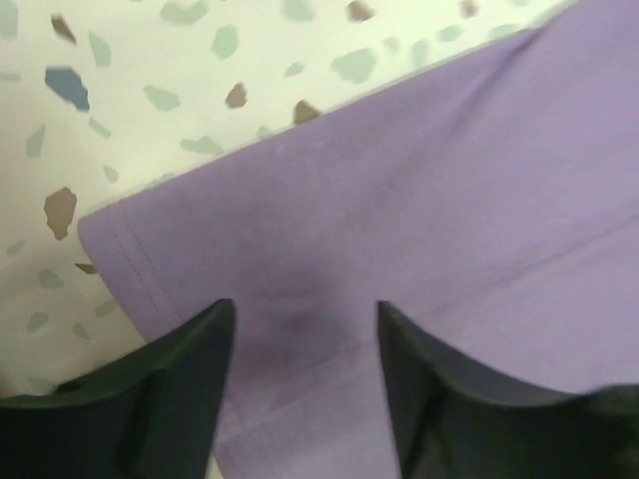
(1) From the jaws, how far left or right is the purple cloth @ (x=466, y=197)? No need to be exact. Spell it out.
Solution: seventy-seven millimetres right
(2) Estimate how much forward motion is left before the fingertips draw even with the purple cloth @ (x=466, y=197). No need to be exact. Spell it out.
Solution: sixty-one millimetres
